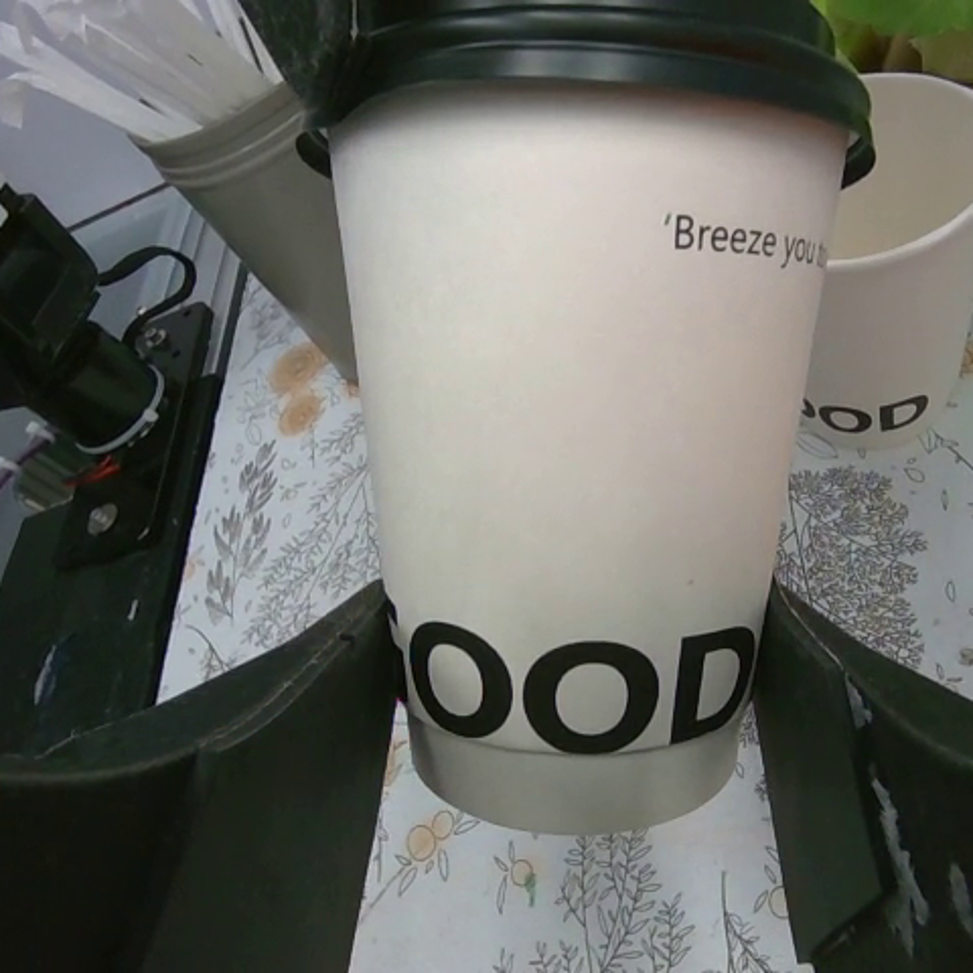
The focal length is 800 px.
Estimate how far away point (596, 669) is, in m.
0.11
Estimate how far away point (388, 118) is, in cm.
9.6
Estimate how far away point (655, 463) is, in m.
0.10
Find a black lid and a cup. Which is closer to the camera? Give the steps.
Black lid: pixel (763, 51), depth ≈ 9.1 cm
Cup: pixel (907, 254), depth ≈ 21.5 cm
Compare the depths: 9.1 < 21.5
Closer to the camera: black lid
